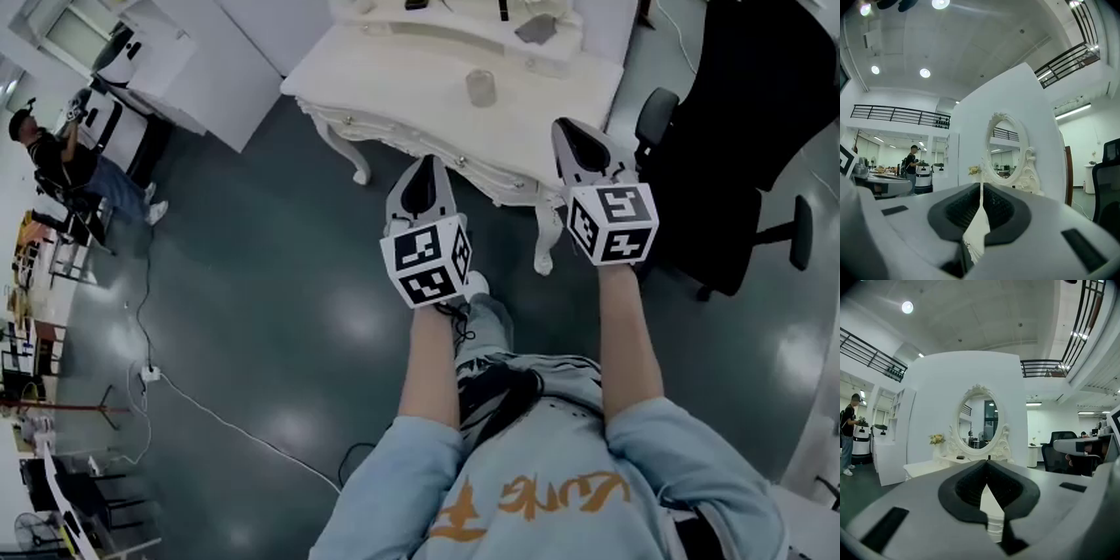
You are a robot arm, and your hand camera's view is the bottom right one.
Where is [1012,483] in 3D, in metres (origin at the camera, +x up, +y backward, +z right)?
(-0.055, -0.057, 0.028)

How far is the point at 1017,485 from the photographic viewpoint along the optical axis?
0.174ft

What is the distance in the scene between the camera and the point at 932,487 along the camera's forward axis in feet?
0.15

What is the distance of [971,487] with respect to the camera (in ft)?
0.24

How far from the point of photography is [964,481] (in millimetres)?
63

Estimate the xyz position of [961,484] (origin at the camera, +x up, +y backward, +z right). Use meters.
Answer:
(-0.055, -0.059, -0.017)

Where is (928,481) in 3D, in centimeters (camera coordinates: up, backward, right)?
(-5.1, -5.5, -4.5)

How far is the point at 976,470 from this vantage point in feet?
0.27

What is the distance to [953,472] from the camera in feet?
0.24

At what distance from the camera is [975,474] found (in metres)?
0.08

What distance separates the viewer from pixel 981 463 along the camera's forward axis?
0.316 ft

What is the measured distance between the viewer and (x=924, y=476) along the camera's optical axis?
0.06 m
